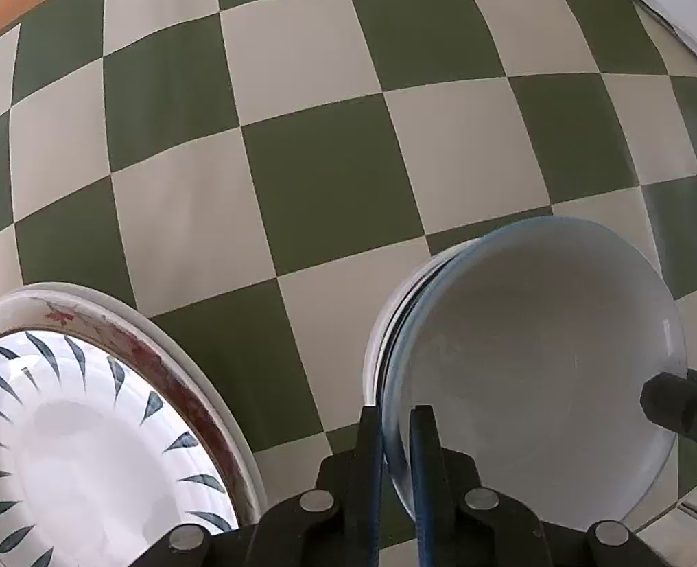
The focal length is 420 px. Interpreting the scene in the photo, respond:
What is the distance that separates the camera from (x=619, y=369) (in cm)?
13.6

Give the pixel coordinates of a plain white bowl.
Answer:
(525,362)

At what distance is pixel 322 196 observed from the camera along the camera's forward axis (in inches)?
7.80

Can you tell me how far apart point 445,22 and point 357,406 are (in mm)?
217

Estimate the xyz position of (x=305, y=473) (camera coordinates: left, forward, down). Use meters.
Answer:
(0.023, 0.195, 0.095)

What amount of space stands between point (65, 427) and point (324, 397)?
137mm

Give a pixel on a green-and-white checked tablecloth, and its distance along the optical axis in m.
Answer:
(321,149), 0.198 m

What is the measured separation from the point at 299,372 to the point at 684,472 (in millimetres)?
286

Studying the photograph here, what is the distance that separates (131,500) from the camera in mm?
169

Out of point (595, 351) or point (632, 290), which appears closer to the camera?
point (632, 290)

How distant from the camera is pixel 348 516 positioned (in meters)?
0.07

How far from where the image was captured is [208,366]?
19.3 cm

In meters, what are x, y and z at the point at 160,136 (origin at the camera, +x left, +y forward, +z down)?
(0.098, 0.193, -0.076)

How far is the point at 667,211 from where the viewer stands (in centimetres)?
21.2

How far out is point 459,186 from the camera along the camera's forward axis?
0.20 m

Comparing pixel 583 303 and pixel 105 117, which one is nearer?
pixel 583 303

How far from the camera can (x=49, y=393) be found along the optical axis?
0.539 ft

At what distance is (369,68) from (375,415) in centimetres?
17.5

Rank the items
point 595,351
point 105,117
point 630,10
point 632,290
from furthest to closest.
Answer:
point 630,10 → point 105,117 → point 595,351 → point 632,290
